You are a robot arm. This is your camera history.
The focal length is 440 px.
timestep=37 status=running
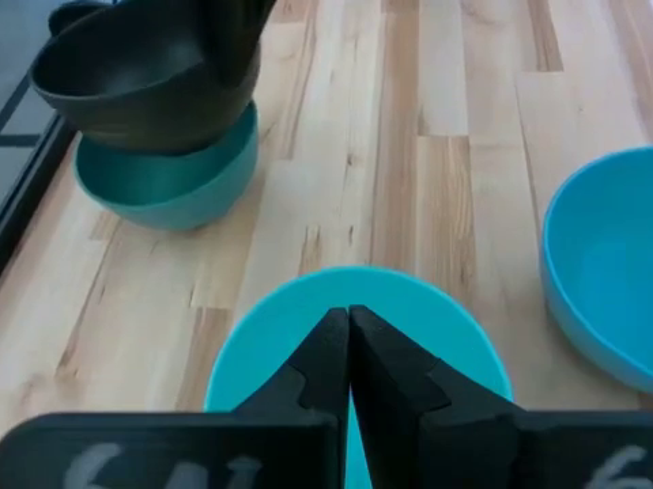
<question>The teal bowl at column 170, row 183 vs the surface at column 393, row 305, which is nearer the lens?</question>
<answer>The surface at column 393, row 305, I think.</answer>
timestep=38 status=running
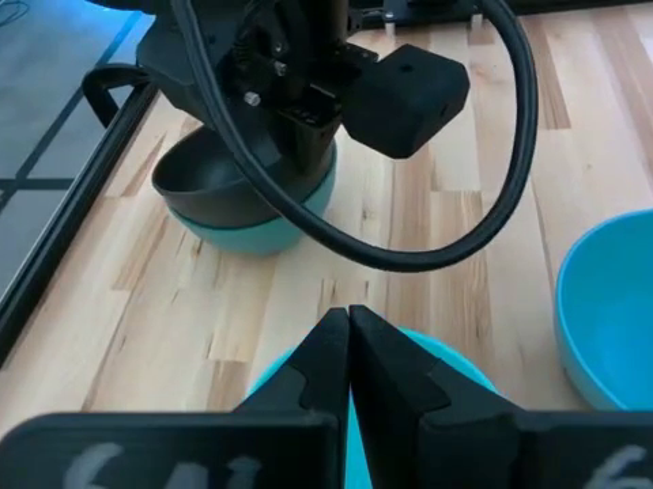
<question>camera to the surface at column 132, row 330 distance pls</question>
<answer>Around 36.8 cm.</answer>
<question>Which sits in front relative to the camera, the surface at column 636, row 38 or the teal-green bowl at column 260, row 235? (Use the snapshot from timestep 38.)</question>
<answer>It looks like the teal-green bowl at column 260, row 235 is nearer.</answer>
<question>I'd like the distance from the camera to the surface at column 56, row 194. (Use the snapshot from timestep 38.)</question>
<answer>About 184.6 cm from the camera.</answer>
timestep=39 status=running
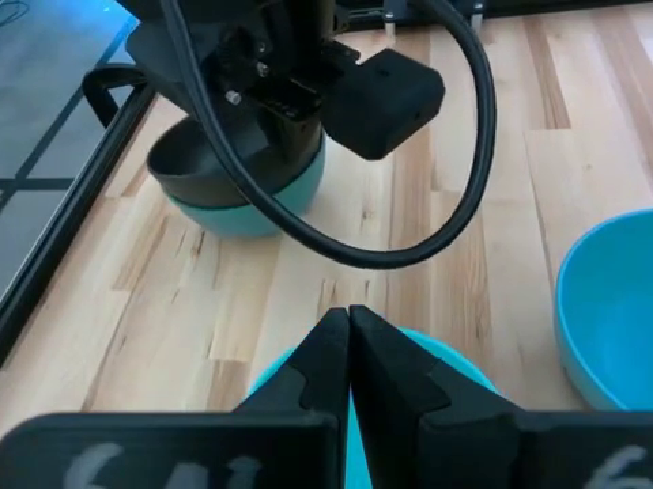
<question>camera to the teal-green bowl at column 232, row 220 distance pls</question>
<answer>Around 35.1 cm.</answer>
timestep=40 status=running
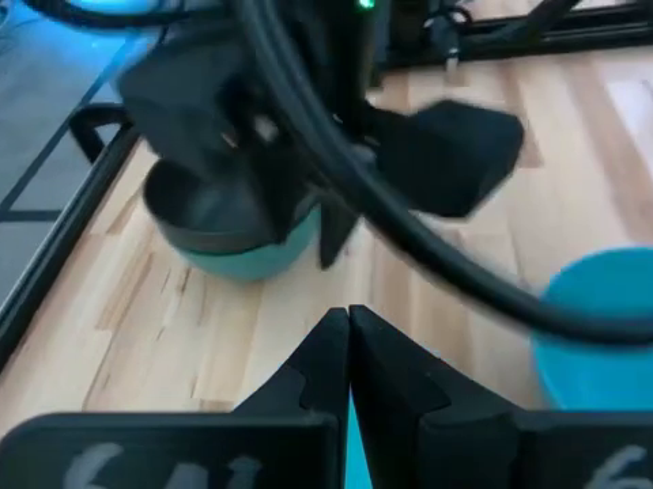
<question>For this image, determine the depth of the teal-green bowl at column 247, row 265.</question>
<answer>The camera is 34.9 cm from the teal-green bowl at column 247, row 265.</answer>
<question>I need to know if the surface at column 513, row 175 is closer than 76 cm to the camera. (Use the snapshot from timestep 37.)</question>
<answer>yes</answer>
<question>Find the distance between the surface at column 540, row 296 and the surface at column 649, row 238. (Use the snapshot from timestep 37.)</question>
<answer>Around 7.6 cm.</answer>
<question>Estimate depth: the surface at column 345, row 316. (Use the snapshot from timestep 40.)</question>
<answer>Its depth is about 9.9 cm.</answer>
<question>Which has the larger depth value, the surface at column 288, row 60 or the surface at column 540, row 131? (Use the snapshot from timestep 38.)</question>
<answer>The surface at column 540, row 131.</answer>
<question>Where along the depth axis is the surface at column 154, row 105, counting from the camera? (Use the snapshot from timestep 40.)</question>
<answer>The surface at column 154, row 105 sits about 15.4 cm away.</answer>
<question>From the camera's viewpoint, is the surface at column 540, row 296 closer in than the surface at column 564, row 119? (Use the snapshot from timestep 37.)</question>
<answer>yes</answer>
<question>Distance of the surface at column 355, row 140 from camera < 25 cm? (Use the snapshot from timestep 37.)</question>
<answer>no</answer>
